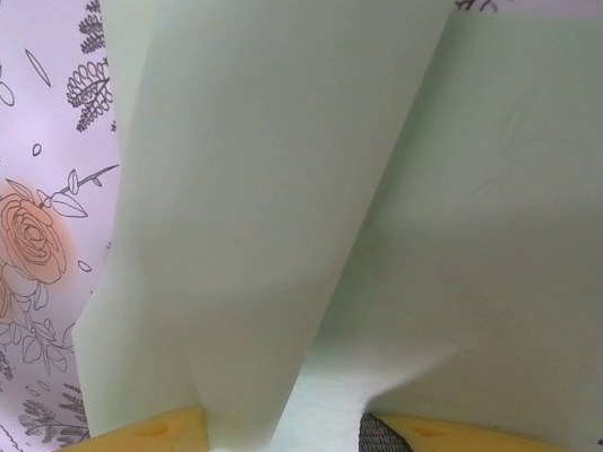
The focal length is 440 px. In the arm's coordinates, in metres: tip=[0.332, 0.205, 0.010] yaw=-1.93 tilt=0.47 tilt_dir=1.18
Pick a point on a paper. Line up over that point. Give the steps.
Paper: at (277, 92)
Going straight down, the gripper lands at: (306, 410)
Gap right in the picture ≈ -0.002 m
Gap up in the picture ≈ 0.066 m
Picture right, in the arm's axes = (cos(yaw), sin(yaw)) = (cos(-1.93), sin(-1.93)) = (-0.352, -0.936)
Picture up, in the arm's axes = (-sin(yaw), cos(yaw)) = (0.936, -0.352)
Move = gap right × picture right + gap up × picture up = -0.002 × (-0.352, -0.936) + 0.066 × (0.936, -0.352) = (0.062, -0.021) m
New position = tip + move = (0.332, 0.205) + (0.062, -0.021) = (0.394, 0.184) m
Length of the move = √(0.062² + (-0.021)²) = 0.065 m
Lined up before moving (within 0.02 m)? 0.065 ≥ 0.02, so no
